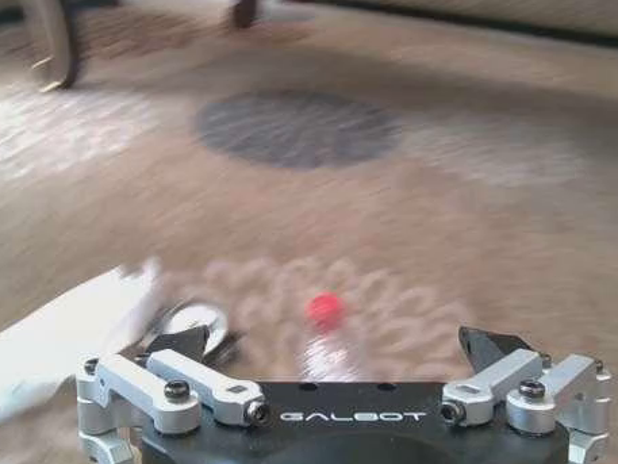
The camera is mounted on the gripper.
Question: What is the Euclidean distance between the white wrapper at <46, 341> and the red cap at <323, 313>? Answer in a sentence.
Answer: The real-world distance between the white wrapper at <46, 341> and the red cap at <323, 313> is approximately 24.6 cm.

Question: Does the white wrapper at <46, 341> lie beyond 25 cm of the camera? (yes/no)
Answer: yes

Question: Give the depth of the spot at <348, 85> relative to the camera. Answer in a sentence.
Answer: The range from the camera to the spot at <348, 85> is 113.5 cm.

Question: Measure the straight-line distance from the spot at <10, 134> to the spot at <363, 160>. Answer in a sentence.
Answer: Between the spot at <10, 134> and the spot at <363, 160>, the distance is 56.3 cm.

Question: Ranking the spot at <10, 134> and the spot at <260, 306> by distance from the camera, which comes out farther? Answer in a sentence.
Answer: For the spot at <10, 134> versus the spot at <260, 306>, the deeper object is the spot at <10, 134>.

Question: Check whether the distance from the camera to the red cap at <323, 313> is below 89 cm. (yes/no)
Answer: yes

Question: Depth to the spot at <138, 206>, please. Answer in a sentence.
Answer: Looking through the camera, the spot at <138, 206> is about 67.8 cm away.

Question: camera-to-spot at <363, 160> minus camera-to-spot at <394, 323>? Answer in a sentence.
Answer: Depth-wise, the spot at <363, 160> exceeds the spot at <394, 323> by 30.7 cm.

